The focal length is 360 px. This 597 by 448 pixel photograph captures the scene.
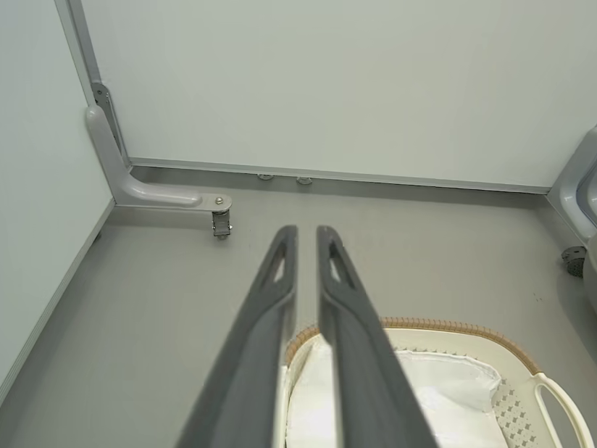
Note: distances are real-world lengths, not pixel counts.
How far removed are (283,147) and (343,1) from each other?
27.7cm

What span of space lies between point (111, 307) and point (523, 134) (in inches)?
32.50

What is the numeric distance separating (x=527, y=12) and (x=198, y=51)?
53.7cm

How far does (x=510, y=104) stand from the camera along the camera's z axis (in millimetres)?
650

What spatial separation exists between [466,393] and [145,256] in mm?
559

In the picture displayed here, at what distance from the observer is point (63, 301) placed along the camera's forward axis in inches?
22.61

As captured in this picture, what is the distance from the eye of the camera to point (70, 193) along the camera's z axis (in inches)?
19.78

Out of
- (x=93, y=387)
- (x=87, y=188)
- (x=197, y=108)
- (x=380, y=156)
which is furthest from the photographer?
(x=380, y=156)

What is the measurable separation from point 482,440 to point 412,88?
0.547 meters

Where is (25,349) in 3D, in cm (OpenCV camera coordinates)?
(-33.9, 15.7, 42.9)

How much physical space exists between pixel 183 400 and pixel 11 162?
36.5 centimetres

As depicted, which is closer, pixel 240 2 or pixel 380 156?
pixel 240 2

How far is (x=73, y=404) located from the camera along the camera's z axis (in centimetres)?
46.6

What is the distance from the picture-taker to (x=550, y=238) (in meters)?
0.776

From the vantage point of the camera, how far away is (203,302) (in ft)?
1.945

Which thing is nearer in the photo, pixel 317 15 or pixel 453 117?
pixel 317 15

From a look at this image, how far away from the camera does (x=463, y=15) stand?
547 mm

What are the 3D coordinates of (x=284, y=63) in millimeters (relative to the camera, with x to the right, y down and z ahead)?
(-23, -276, 598)

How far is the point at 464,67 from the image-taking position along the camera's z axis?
0.605 m

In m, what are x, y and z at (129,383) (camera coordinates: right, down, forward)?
(-0.236, 0.224, 0.491)

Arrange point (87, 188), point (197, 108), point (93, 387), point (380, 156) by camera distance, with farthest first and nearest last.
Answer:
point (380, 156), point (197, 108), point (87, 188), point (93, 387)

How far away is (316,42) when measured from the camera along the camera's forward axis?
1.886ft

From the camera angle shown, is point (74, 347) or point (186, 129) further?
point (186, 129)
